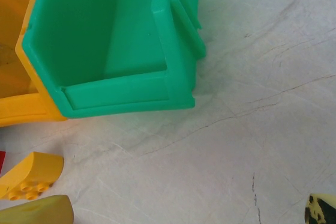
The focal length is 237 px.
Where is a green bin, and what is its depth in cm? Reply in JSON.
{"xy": [109, 39], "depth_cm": 25.2}
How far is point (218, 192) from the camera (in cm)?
16.4
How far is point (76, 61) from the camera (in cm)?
20.7
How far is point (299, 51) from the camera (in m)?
0.171
